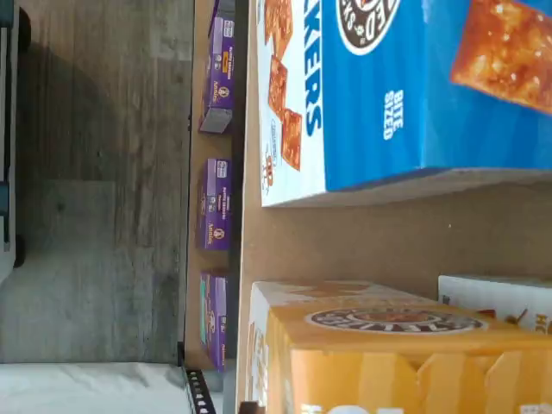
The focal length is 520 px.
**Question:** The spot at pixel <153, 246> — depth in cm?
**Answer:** approx. 102.9 cm

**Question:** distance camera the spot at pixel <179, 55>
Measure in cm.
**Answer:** approx. 105.7 cm

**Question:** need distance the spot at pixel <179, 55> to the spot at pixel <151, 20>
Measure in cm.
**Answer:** approx. 8.7 cm

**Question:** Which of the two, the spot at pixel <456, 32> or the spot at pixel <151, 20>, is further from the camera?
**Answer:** the spot at pixel <151, 20>

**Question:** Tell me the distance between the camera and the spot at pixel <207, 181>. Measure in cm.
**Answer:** approx. 78.4 cm

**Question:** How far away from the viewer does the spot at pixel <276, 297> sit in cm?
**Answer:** approx. 25.5 cm

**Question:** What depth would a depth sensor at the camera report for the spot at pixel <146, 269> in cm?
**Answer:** approx. 102.3 cm

